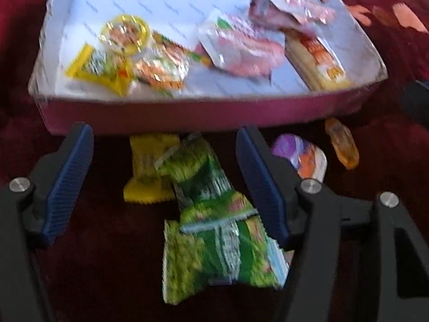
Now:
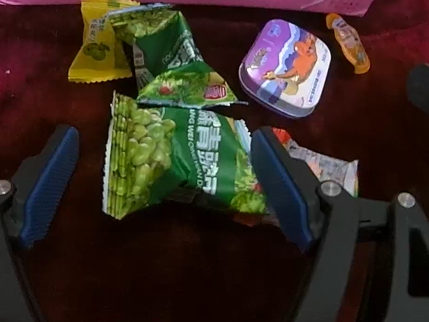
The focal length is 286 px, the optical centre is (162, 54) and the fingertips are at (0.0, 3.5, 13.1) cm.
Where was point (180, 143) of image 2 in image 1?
[210, 251]
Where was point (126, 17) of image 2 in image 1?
[168, 161]
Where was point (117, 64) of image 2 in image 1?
[164, 188]
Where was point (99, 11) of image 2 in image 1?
[146, 147]
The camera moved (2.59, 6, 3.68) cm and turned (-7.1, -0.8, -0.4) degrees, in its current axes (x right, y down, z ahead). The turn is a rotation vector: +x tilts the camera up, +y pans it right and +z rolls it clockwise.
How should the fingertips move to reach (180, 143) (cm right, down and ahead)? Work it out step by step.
In image 1: (210, 251)
Lens distortion: too large to triangulate
Depth ≈ 9.9 cm
Right of the camera = (x − centre x) × depth ÷ focal length = (180 − 162) × 9.9 ÷ 286 = 0.6 cm
Down from the camera = (y − centre y) × depth ÷ focal length = (143 − 54) × 9.9 ÷ 286 = 3.1 cm
Offset = (right, down, depth) − fingertips = (0.6, 3.1, 9.9) − (0.0, 3.5, 13.1) = (0.6, -0.4, -3.2) cm
Would the fingertips close on that exact spot? maybe
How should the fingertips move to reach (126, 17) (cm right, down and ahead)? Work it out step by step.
In image 1: (168, 161)
Lens distortion: small
Without the rotation = (168, 161) rotated by (7.1, 0.8, 0.4) degrees = (171, 122)
Shift in y = 122 − 17 = 105 px
Pixels from centre = 122 − 54 = 68 px
Depth = (focal length × move down − pixels from centre × move ahead) ÷ shift = (286 × 6 − 68 × 3.68) ÷ 105 = (1716 − 250.24) ÷ 105 = 1465.76 ÷ 105 = 14.0 cm
Right of the camera = (x − centre x) × depth ÷ focal length = (126 − 162) × 14.0 ÷ 286 = -1.8 cm
Down from the camera = (y − centre y) × depth ÷ focal length = (17 − 54) × 14.0 ÷ 286 = -1.8 cm
Offset = (right, down, depth) − fingertips = (-1.8, -1.8, 14.0) − (0.0, 3.5, 13.1) = (-1.8, -5.3, 0.9) cm
Would the fingertips close on that exact spot? no
